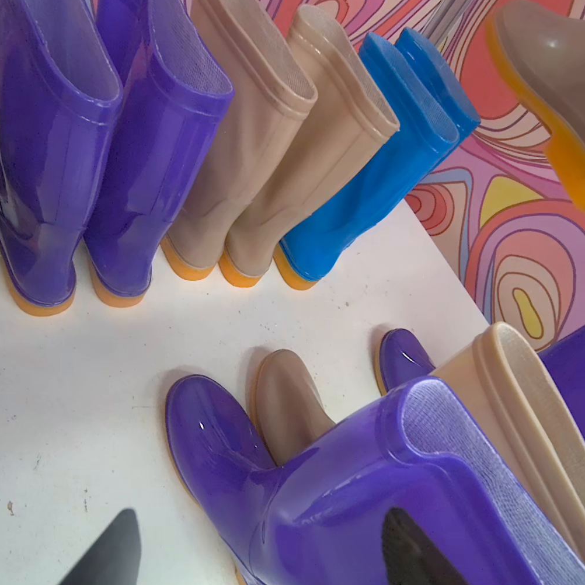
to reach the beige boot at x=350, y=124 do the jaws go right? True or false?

True

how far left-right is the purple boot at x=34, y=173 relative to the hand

Left by 14.2 centimeters

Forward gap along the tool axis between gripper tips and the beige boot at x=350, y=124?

31.9 centimeters

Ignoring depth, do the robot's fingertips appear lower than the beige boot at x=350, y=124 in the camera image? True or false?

True

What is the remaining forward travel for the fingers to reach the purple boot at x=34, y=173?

19.3 centimeters

